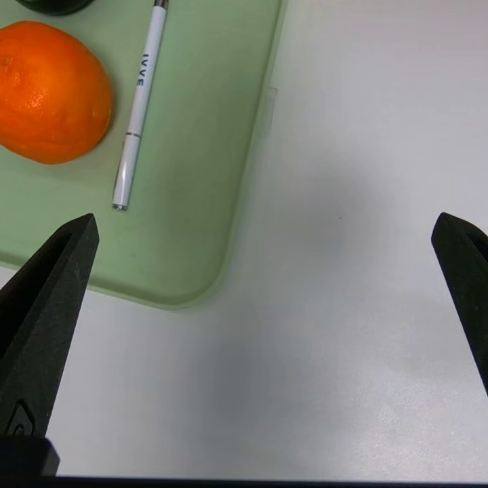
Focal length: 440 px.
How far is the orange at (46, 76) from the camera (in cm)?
23.4
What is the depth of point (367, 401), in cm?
23.9
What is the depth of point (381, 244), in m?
0.243
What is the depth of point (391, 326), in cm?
23.9
